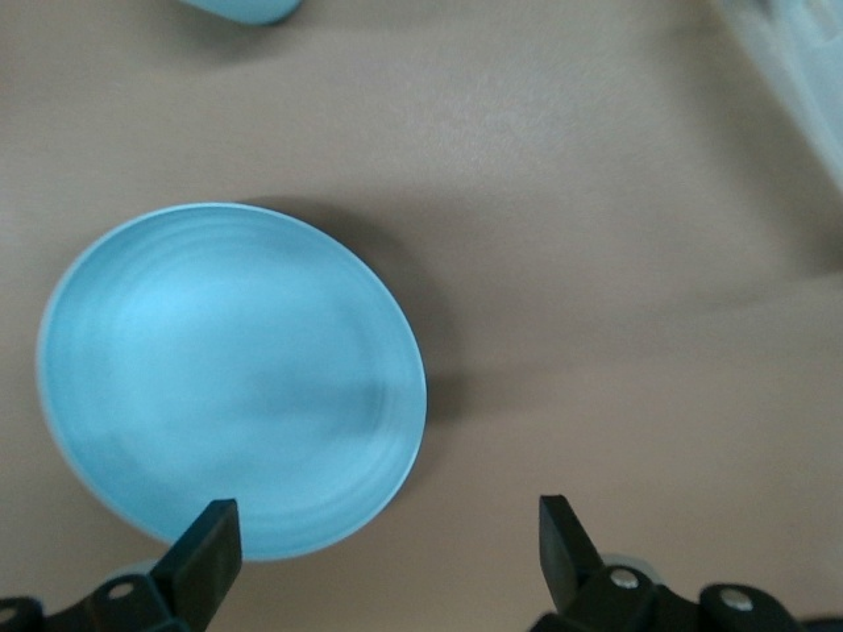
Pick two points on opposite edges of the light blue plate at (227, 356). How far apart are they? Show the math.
Actual span ≈ 20.4 cm
Opposite edges: (40, 336), (422, 420)
Apparent span = √((422 - 40)² + (420 - 336)²) = 391 px
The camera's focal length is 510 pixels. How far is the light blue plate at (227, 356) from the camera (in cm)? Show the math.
Depth = focal length · actual span / apparent span = 510 · 20.4 / 391 = 26.6 cm
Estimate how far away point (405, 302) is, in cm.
27.3
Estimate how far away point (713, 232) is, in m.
0.261
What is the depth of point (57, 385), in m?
0.273
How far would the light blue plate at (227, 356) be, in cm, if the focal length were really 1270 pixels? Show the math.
Depth = focal length · actual span / apparent span = 1270 · 20.4 / 391 = 66.3 cm
